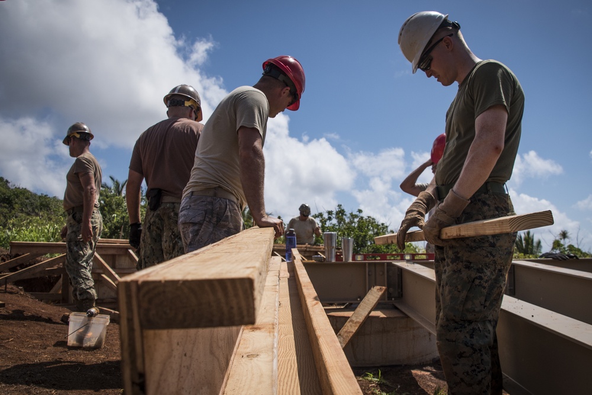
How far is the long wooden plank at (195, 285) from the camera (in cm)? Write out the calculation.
Endpoints: (132, 312), (270, 257)
Actual size ≈ 21.2 cm
Size in the image = √((270 - 132)² + (312 - 257)²) = 149 px
Focal length ≈ 400 px
Depth = focal length · actual size / size in the image = 400 · 21.2 / 149 = 56.9 cm
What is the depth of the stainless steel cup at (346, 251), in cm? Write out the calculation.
Endpoints: (347, 237), (347, 261)
Actual size ≈ 32.1 cm
Size in the image = 261 - 237 = 24 px
Depth = focal length · actual size / size in the image = 400 · 32.1 / 24 = 535.0 cm
